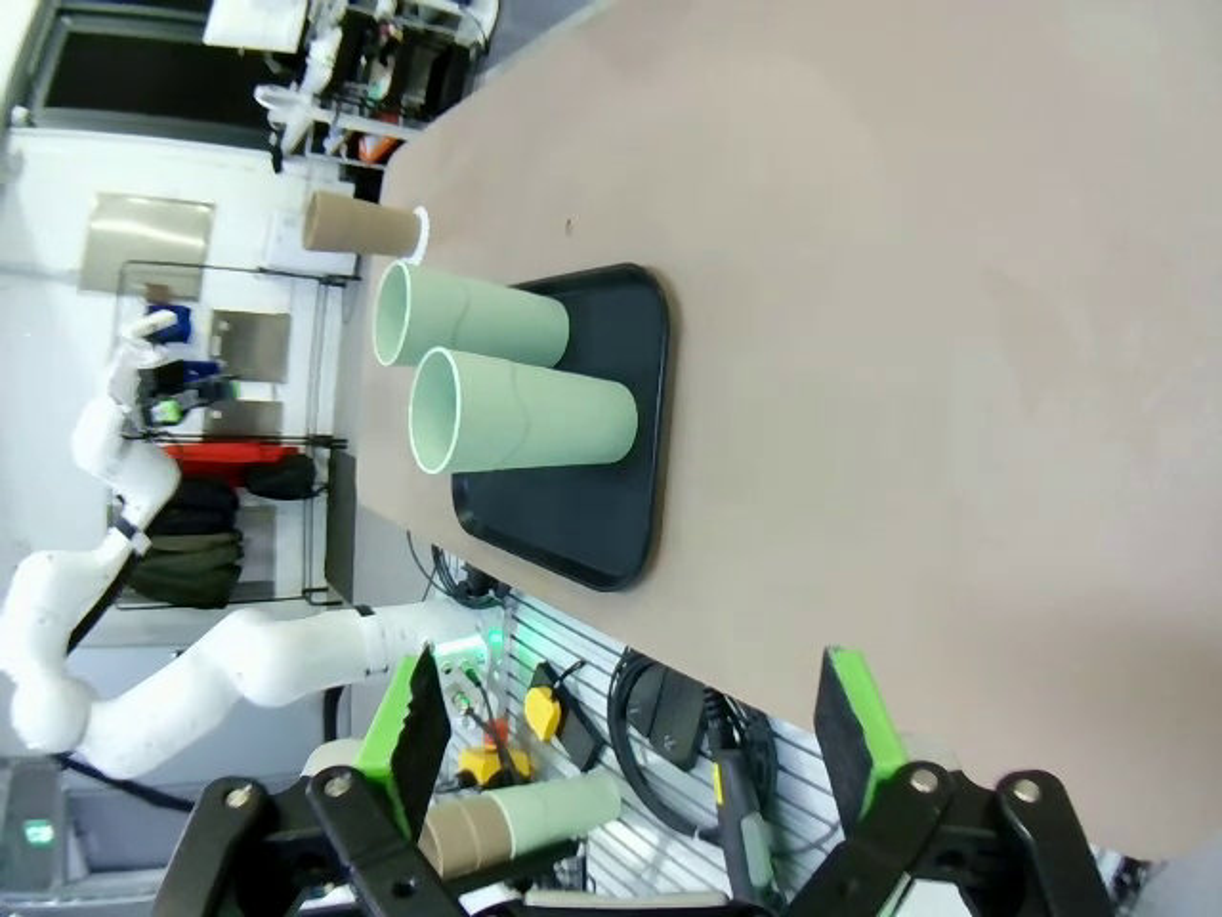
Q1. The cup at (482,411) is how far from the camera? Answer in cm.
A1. Approx. 44.0 cm

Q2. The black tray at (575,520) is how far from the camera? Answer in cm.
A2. Approx. 60.2 cm

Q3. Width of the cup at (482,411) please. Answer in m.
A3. Approx. 0.071 m

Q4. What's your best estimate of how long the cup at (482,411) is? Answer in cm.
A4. Approx. 17.3 cm

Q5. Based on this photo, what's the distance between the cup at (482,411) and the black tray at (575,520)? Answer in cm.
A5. Approx. 18.8 cm

